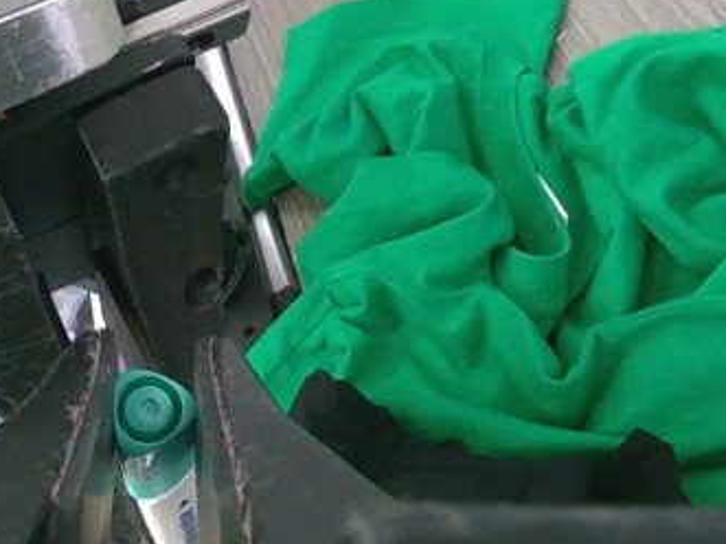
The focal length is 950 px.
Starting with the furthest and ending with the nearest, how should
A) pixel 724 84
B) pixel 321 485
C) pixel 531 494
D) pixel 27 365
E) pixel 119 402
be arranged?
pixel 724 84, pixel 531 494, pixel 27 365, pixel 119 402, pixel 321 485

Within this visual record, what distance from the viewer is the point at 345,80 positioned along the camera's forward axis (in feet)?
1.658

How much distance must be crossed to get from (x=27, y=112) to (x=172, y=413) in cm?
4.9

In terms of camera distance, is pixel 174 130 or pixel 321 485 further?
pixel 174 130

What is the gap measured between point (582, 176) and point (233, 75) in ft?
0.823

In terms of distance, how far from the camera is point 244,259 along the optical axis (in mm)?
498

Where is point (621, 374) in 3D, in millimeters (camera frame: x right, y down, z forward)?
(90, 36, 368)

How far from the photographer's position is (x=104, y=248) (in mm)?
164

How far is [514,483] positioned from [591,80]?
0.177 meters

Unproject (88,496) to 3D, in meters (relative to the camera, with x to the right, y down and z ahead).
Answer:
(-0.027, 0.022, 0.090)

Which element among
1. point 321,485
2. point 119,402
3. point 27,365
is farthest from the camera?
point 27,365

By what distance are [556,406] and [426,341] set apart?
0.061 meters

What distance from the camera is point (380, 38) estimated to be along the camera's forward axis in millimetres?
525

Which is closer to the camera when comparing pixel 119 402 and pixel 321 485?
pixel 321 485

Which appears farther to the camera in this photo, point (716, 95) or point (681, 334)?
point (716, 95)

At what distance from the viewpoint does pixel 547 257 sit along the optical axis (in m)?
0.395

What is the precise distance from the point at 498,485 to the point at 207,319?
0.175 m

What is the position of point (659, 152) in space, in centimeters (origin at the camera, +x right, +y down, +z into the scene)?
(10.9, -4.6, 38.6)

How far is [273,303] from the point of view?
48.7cm

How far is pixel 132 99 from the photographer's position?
14.0 centimetres

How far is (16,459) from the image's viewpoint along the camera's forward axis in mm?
89

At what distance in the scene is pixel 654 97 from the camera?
390 mm

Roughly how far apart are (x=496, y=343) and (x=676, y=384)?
67mm
